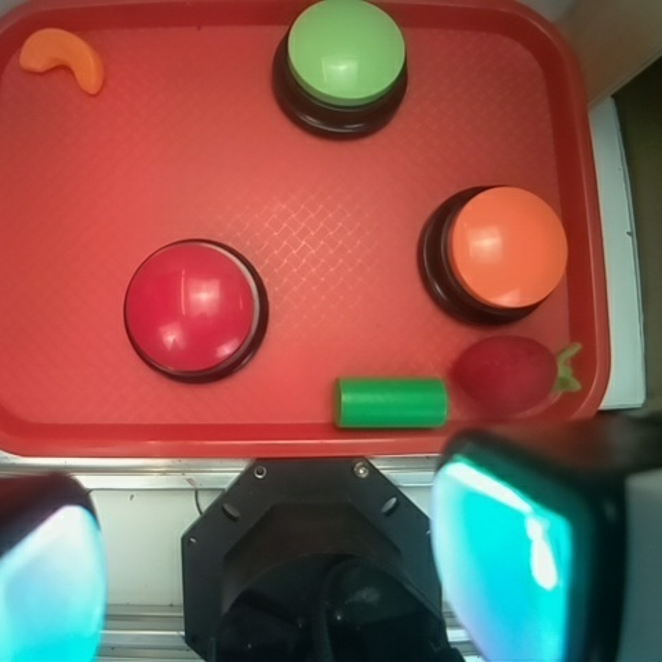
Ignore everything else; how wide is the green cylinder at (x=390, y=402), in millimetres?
30 millimetres
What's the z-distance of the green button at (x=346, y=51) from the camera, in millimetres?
258 millimetres
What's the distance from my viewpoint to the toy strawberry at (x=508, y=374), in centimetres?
25.9 centimetres
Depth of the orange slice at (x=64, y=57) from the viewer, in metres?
0.279 metres
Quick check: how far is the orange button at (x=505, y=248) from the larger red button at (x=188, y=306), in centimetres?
18.0 centimetres
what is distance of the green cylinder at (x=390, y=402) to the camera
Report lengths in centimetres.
26.2 centimetres
